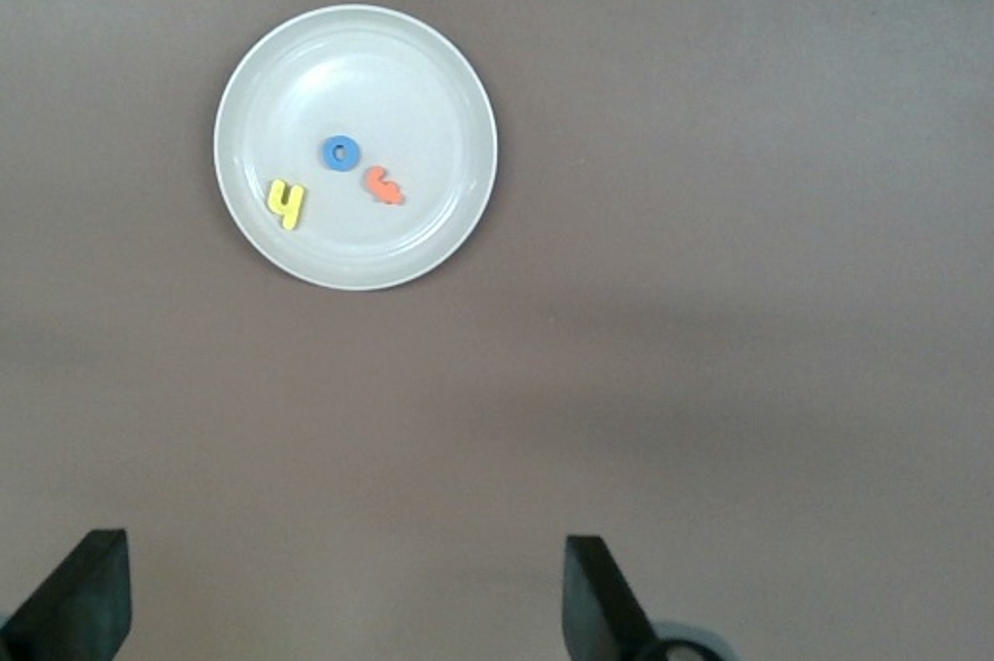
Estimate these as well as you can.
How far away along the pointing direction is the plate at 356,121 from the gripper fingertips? 38.7 centimetres
